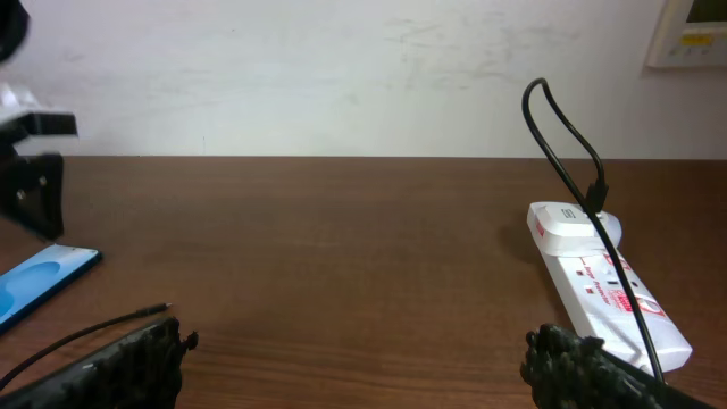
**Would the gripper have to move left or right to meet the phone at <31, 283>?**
The answer is left.

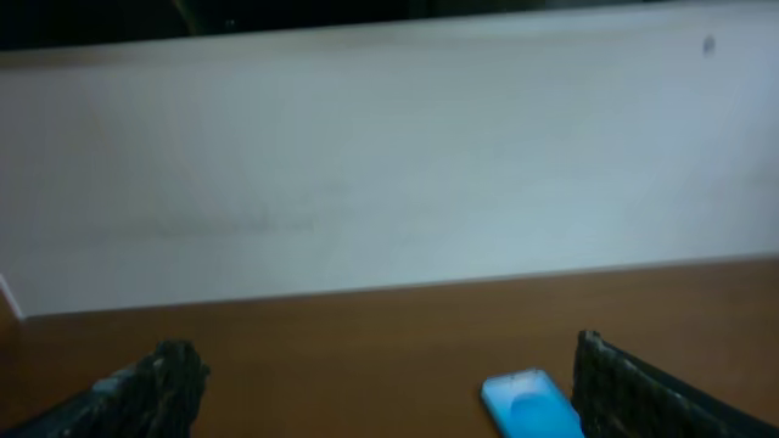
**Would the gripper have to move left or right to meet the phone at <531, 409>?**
The answer is right.

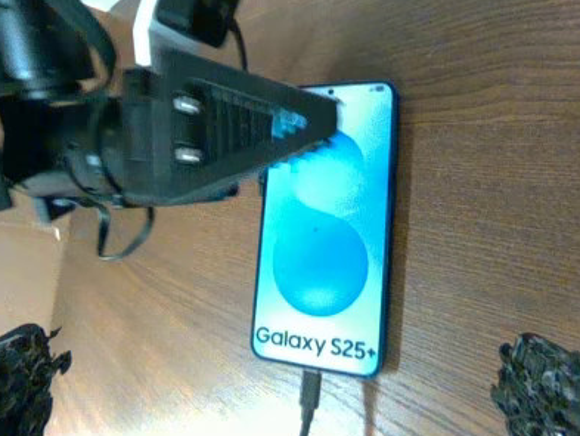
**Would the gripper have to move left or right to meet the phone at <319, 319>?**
The answer is right.

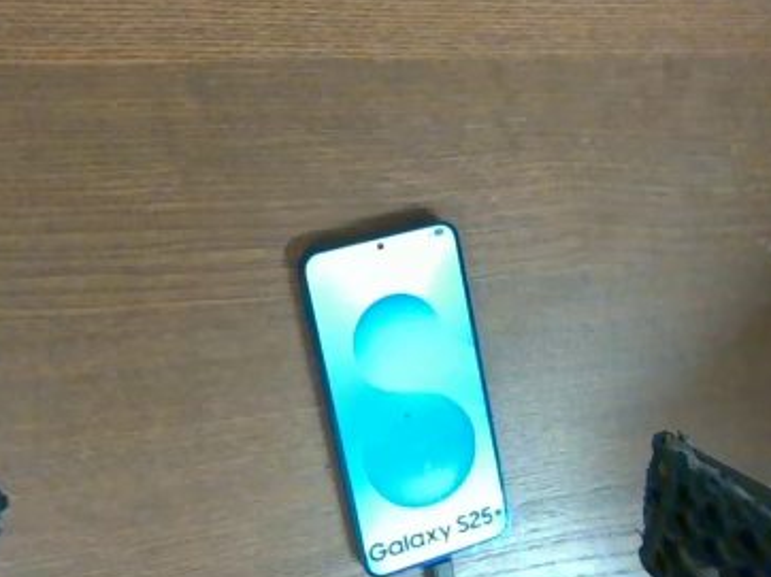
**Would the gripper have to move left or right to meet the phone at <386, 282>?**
The answer is right.

